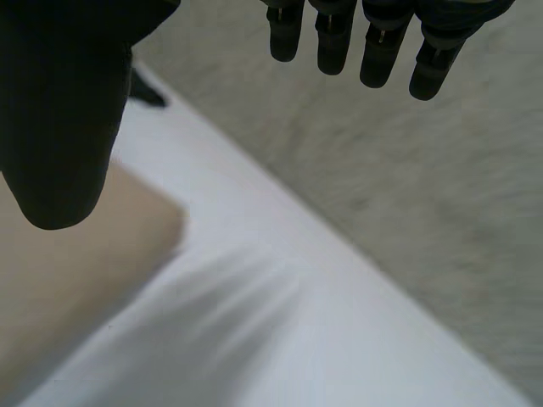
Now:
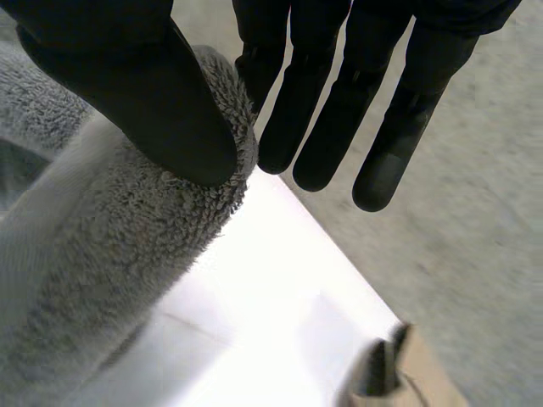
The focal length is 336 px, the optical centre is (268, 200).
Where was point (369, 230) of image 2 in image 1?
[395, 228]
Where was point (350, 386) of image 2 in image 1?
out of view
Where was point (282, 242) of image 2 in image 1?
[291, 262]
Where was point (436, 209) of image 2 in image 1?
[473, 190]
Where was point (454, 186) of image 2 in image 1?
[491, 159]
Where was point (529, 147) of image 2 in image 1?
out of view
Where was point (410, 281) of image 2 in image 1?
[455, 282]
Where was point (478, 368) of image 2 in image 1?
out of view
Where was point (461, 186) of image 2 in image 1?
[501, 158]
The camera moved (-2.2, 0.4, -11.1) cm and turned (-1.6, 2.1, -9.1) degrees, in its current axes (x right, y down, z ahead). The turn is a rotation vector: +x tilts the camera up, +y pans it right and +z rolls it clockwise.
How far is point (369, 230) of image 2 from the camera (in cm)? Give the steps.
Same point in image 1: (395, 228)
Lens distortion: small
With the camera's turn undone = (395, 228) rotated by (1.6, -2.1, 9.1) degrees = (376, 237)
Shift in x = 376 - 369 = 7 px, too small to triangulate
Estimated depth ≈ 72.0 cm
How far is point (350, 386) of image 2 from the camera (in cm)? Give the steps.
Same point in image 1: out of view, so can't triangulate
Estimated depth ≈ 40.3 cm
